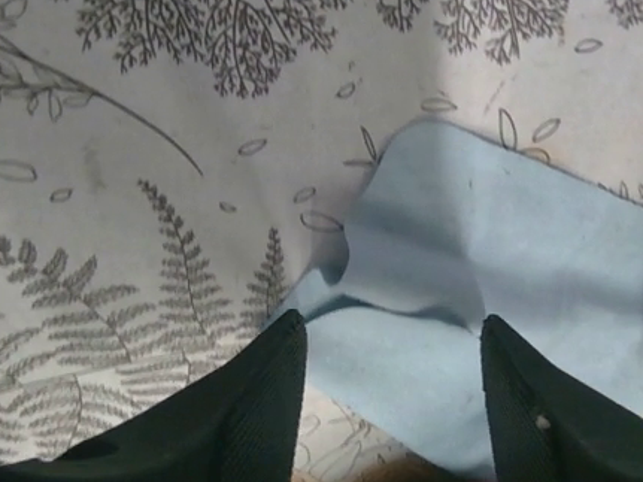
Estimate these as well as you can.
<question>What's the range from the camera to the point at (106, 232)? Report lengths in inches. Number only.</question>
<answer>5.3</answer>
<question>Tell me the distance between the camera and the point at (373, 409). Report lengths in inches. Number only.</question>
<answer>6.9</answer>
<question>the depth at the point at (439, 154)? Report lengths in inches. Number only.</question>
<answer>5.3</answer>
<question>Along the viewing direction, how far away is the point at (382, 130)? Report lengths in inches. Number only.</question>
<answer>5.1</answer>
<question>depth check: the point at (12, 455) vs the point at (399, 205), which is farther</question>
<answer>point at (12, 455)</answer>
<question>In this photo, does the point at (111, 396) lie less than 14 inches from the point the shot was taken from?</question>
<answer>Yes.</answer>
